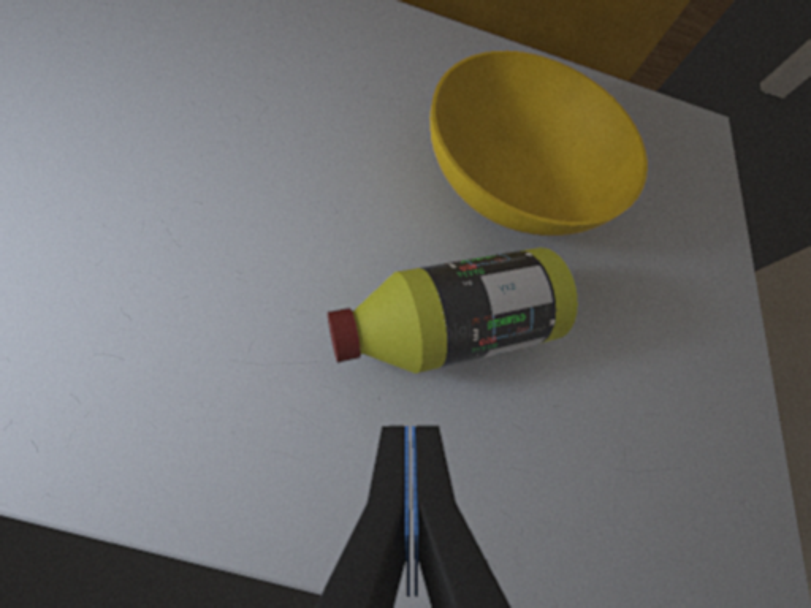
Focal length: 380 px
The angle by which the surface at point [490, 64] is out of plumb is 11 degrees.
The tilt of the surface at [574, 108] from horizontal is 61 degrees.
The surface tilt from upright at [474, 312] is 68 degrees.
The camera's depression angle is 65 degrees.
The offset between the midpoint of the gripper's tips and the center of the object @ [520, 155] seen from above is 25 cm.
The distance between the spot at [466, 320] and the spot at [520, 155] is 20 cm.
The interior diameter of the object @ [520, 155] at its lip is 16 cm.
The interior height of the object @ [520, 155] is 5 cm.
